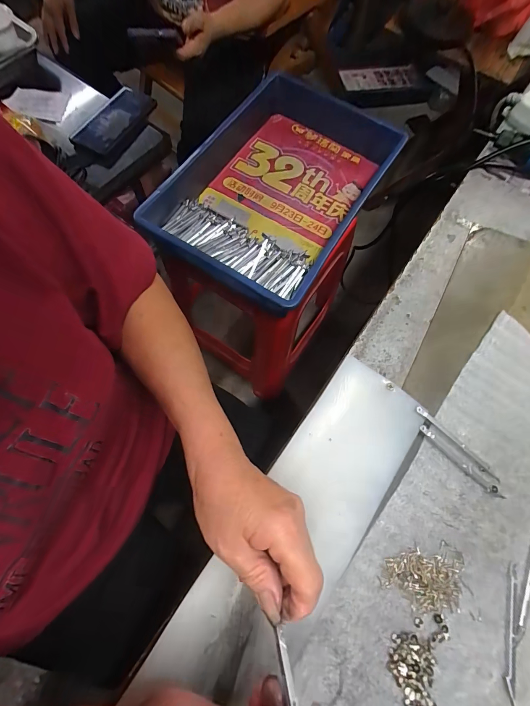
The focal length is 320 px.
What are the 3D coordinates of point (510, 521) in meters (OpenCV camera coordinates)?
(0.217, 0.149, 0.283)

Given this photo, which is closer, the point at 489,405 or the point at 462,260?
the point at 489,405

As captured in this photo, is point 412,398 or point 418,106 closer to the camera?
point 412,398

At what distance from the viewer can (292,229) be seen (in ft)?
1.87

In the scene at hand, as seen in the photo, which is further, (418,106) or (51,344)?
(418,106)

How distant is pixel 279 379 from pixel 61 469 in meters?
0.61

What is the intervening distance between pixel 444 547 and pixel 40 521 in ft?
1.04

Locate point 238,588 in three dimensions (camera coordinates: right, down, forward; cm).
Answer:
(-2.1, 18.7, 25.3)

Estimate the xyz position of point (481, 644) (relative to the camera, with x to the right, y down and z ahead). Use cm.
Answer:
(17.1, 23.1, 25.4)

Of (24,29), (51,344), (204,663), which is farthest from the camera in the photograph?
(24,29)

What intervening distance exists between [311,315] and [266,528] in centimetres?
85.4

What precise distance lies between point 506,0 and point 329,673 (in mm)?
1004

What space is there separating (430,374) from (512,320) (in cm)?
11.5

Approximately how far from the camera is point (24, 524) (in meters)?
0.20

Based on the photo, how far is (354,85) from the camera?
3.682 feet

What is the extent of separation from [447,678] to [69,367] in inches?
14.34

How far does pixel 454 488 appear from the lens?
290mm

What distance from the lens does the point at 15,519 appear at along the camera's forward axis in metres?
0.20

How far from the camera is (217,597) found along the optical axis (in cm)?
24.9

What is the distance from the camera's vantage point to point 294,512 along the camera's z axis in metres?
0.20

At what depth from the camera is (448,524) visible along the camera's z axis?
0.28 meters

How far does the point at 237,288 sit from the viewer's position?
0.49 m

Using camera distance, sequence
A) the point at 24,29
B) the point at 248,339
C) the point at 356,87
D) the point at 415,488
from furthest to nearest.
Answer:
1. the point at 356,87
2. the point at 248,339
3. the point at 24,29
4. the point at 415,488
